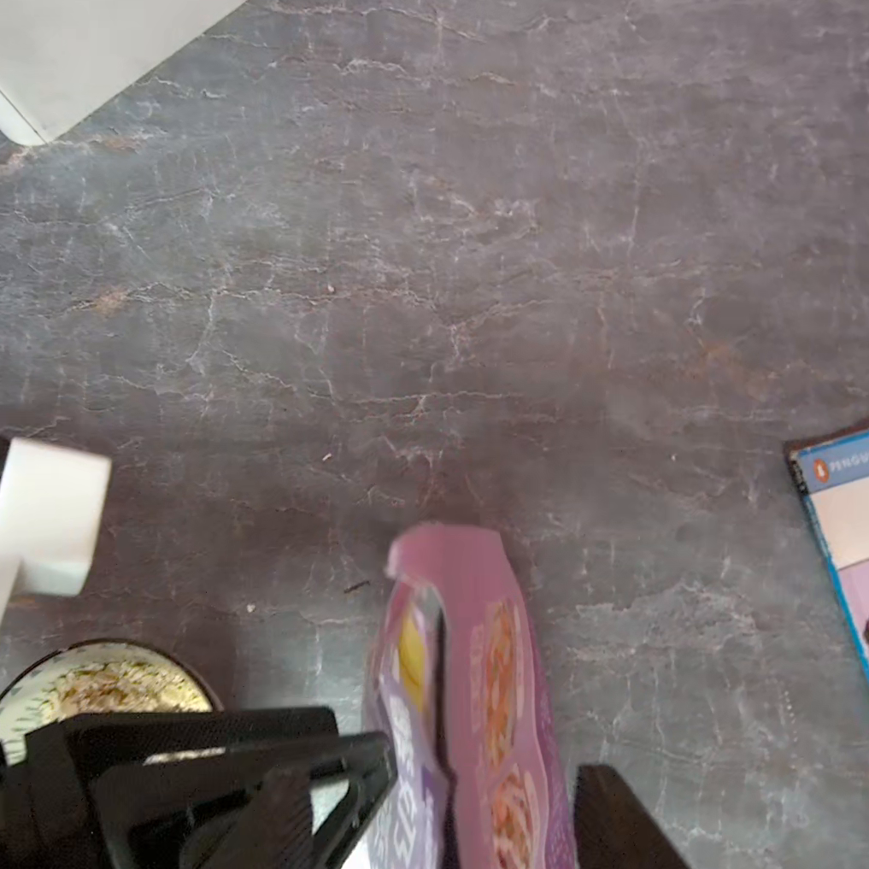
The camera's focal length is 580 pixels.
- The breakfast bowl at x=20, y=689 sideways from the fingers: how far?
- Left by 18.4 cm
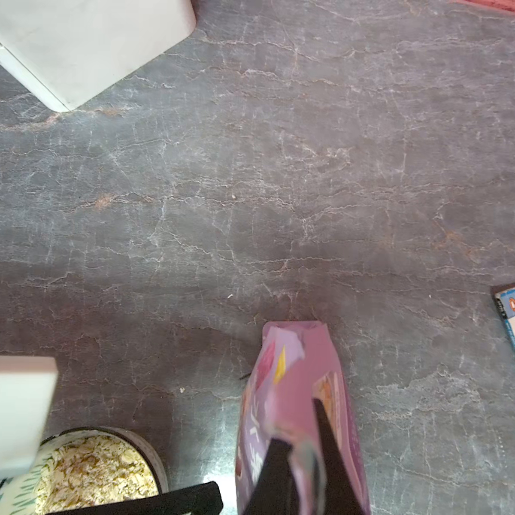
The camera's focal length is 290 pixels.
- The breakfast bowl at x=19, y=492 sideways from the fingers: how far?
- Left by 19.3 cm
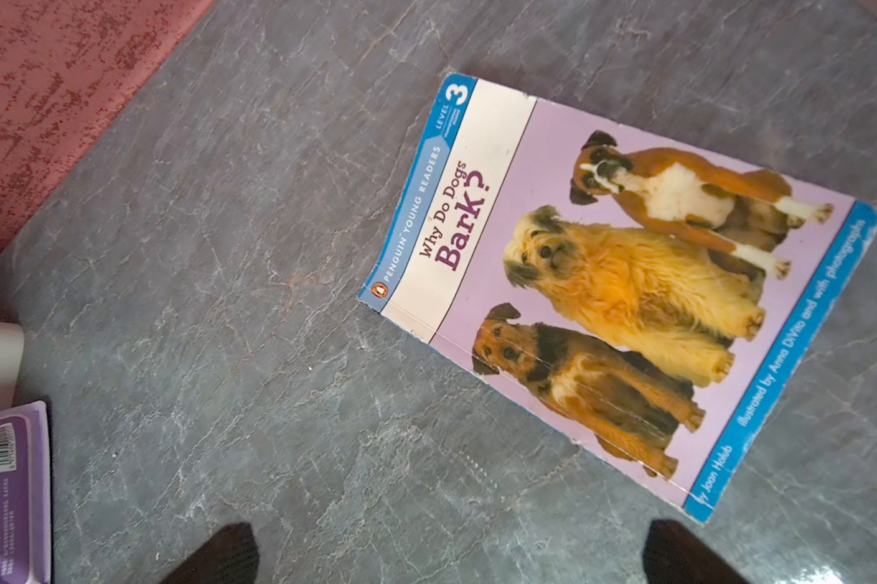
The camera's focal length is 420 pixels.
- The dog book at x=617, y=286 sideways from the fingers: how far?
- Right by 9.0 cm
